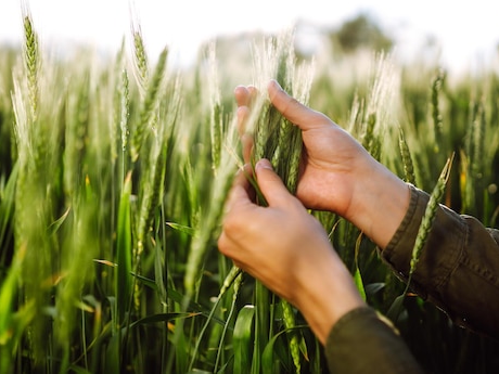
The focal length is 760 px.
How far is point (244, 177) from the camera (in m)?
0.588
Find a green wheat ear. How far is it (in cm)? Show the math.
Position in the image: (430, 215)
Edge pixels: (409, 275), (451, 154)
Size in the image = sqrt((451 - 409)^2 + (275 - 154)^2) = 128 px
True size: about 9.0 cm
Depth = focal length * true size / size in the image = 760 * 9.0 / 128 = 53.4 cm
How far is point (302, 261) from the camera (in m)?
0.507
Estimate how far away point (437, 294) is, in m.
0.627
